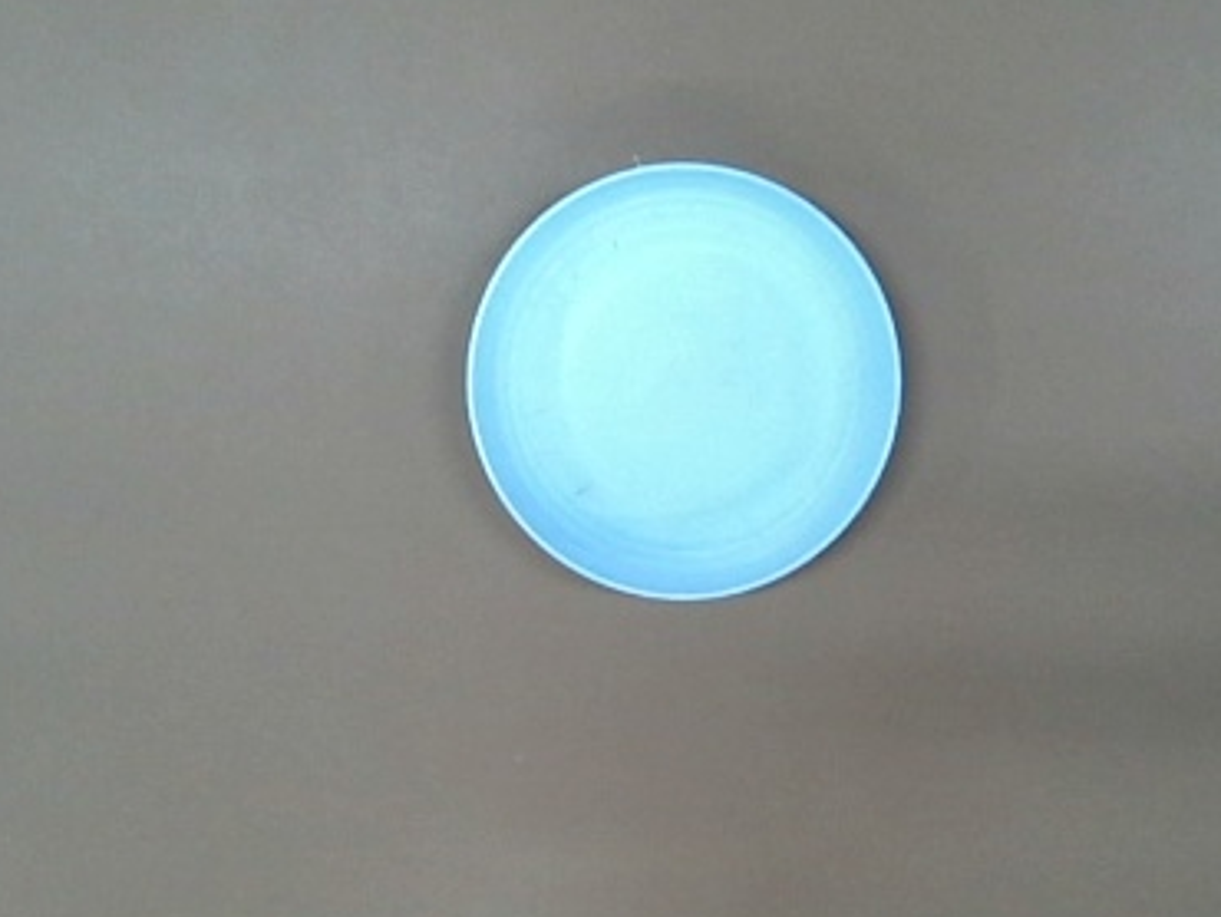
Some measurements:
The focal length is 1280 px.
width of the blue plate at pixel (x=681, y=374)?
Answer:
0.20 m
Let me know the depth of the blue plate at pixel (x=681, y=374).
Answer:
0.60 m
